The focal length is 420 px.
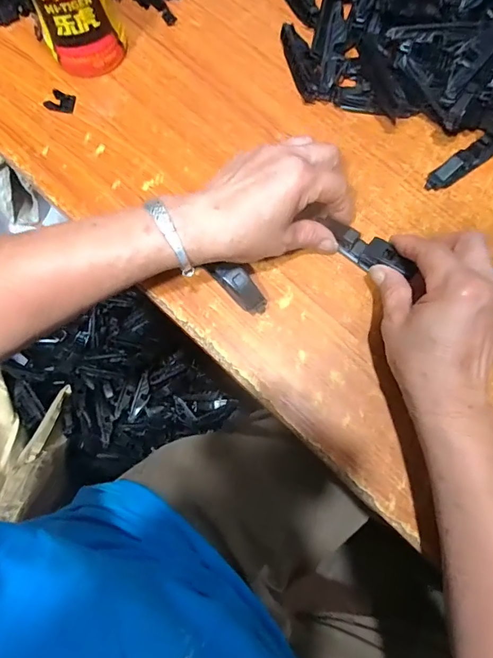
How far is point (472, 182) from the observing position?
1.205 ft

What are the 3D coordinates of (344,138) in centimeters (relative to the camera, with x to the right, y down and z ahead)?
(8.8, -17.0, 37.7)

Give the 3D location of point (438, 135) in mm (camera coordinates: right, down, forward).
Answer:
(173, -175, 380)

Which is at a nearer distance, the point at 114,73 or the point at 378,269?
the point at 378,269

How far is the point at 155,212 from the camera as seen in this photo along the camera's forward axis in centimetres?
28.2

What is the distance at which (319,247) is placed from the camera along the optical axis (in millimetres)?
342

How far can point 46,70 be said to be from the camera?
40.0 centimetres

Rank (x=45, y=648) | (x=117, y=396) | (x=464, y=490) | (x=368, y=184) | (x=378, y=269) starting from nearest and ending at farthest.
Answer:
(x=45, y=648) < (x=464, y=490) < (x=378, y=269) < (x=368, y=184) < (x=117, y=396)

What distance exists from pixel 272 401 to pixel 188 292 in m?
0.113

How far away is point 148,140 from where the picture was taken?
1.263ft

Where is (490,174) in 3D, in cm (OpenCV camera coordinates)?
(21.3, -13.5, 36.8)

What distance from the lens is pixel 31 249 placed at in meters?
0.267

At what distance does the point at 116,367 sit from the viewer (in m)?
0.690

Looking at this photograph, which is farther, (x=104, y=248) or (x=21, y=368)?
(x=21, y=368)

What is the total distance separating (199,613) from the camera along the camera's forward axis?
299 millimetres

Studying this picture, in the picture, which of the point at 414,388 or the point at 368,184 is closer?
the point at 414,388

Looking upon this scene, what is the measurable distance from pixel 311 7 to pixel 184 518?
48.5cm

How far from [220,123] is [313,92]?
0.087m

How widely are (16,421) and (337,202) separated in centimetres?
64.6

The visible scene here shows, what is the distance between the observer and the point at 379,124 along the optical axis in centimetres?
38.1

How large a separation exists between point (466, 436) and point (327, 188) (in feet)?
0.612

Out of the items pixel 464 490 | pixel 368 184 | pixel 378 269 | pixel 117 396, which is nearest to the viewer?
pixel 464 490

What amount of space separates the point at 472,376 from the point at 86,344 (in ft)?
1.918
